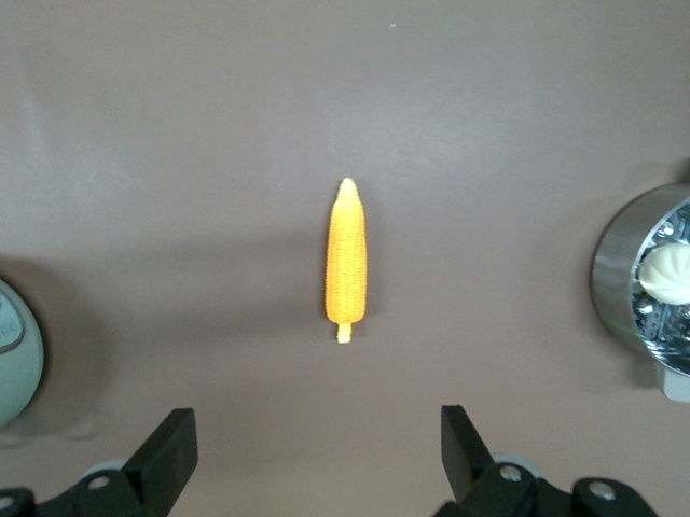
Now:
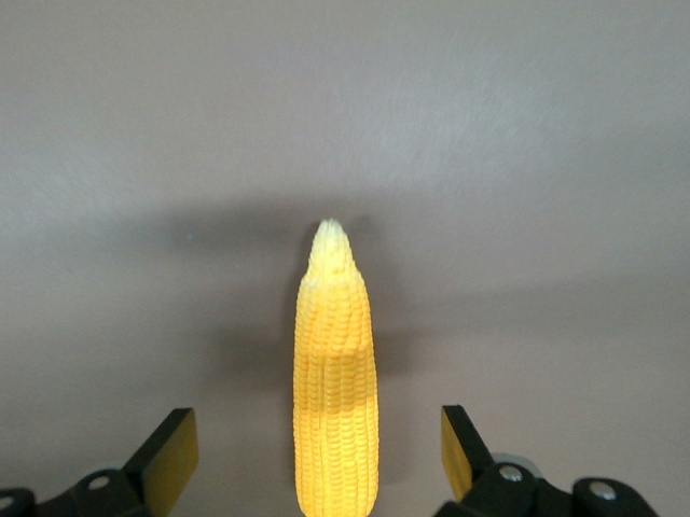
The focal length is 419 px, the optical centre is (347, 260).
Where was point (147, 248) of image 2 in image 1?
[263, 187]
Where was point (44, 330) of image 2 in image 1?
[208, 227]
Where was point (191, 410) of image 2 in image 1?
on the gripper
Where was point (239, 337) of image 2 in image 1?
[305, 233]
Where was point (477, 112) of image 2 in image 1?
[420, 128]
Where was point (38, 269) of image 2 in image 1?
[208, 197]
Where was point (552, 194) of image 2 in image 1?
[455, 167]
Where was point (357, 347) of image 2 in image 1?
[364, 229]
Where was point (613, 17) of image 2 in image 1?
[480, 89]
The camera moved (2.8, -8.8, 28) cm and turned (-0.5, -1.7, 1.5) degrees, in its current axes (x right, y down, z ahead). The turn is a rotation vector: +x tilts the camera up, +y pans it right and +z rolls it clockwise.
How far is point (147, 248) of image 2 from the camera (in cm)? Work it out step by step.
In image 1: (263, 187)
Lens distortion: small
With the camera's turn undone = (263, 187) rotated by (0.5, 1.7, -1.5) degrees = (274, 186)
Shift in x = 274 - 147 = 127 px
Pixels from centre = 274 - 347 = -73 px
Depth = (focal length · move right - pixels from centre · move ahead) / shift = (419 · 2.8 - (-73) · 28) / 127 = (1173.2 - (-2044)) / 127 = 3217.2 / 127 = 25.3 cm
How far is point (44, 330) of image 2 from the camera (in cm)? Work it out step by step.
In image 1: (208, 227)
Lens distortion: small
With the camera's turn undone = (208, 227) rotated by (0.5, 1.7, -1.5) degrees = (221, 227)
Shift in x = 221 - 44 = 177 px
Pixels from centre = 221 - 347 = -126 px
Depth = (focal length · move right - pixels from centre · move ahead) / shift = (419 · 2.8 - (-126) · 28) / 177 = (1173.2 - (-3528)) / 177 = 4701.2 / 177 = 26.6 cm
